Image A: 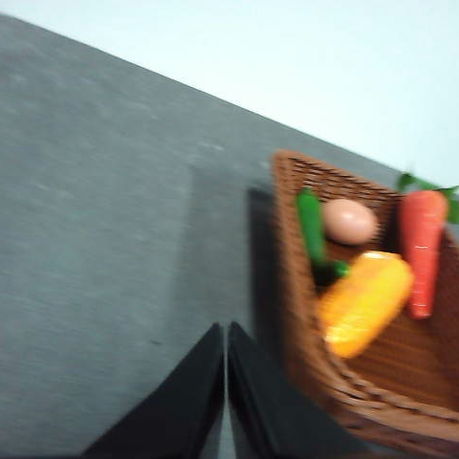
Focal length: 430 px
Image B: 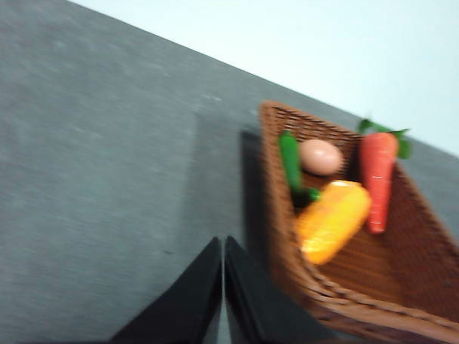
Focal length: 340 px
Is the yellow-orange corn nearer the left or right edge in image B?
right
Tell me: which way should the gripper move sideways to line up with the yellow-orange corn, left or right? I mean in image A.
right
